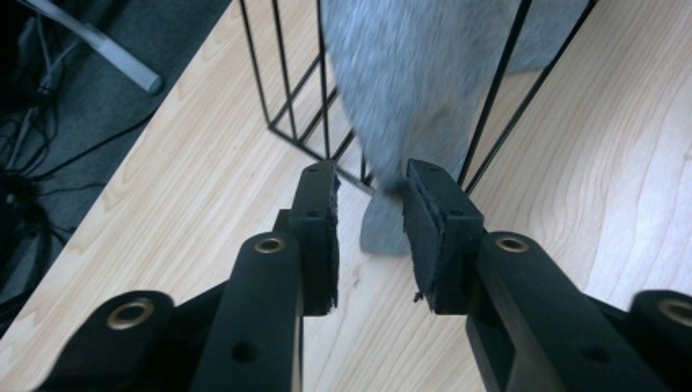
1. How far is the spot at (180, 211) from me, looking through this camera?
0.301 m
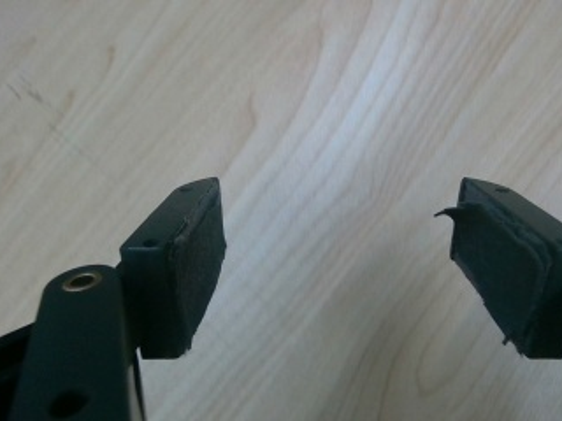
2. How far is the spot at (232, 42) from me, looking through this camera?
0.196 m
